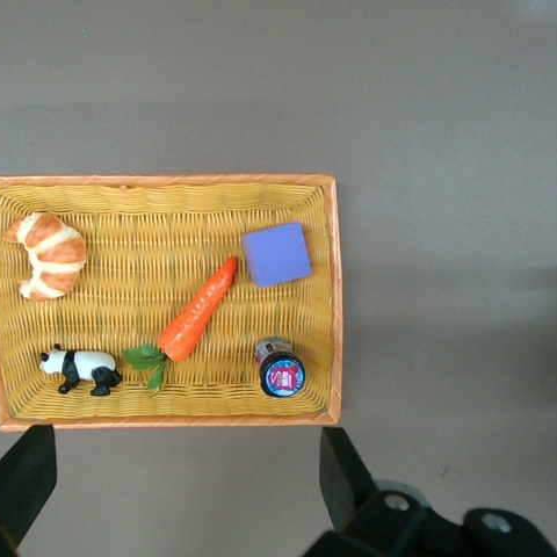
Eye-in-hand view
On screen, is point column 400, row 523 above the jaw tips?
No.
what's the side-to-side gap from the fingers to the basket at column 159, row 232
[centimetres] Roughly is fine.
Maybe 6 cm left.
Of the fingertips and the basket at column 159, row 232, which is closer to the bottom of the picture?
The fingertips are nearer the bottom of the picture than the basket at column 159, row 232.
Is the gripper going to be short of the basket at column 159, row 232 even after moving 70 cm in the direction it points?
No
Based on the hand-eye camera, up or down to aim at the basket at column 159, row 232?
Up, as the camera sees it.
